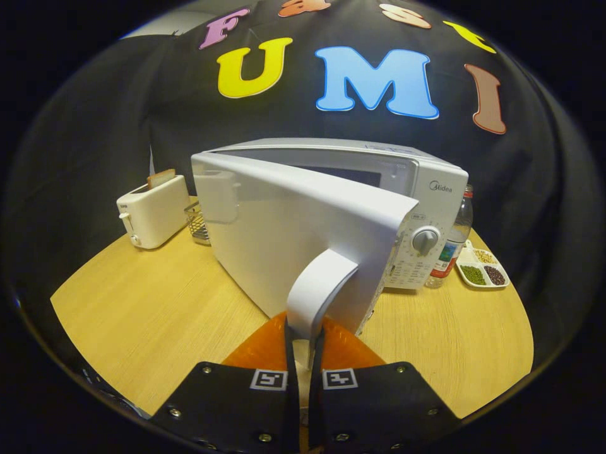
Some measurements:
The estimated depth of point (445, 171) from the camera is 19.2 centimetres.
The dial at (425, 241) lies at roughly 24.2 centimetres from the camera.
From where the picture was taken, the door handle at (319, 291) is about 9.9 centimetres away.
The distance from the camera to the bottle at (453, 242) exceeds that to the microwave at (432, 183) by 5.8 centimetres.
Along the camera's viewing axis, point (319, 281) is 10.2 centimetres out.
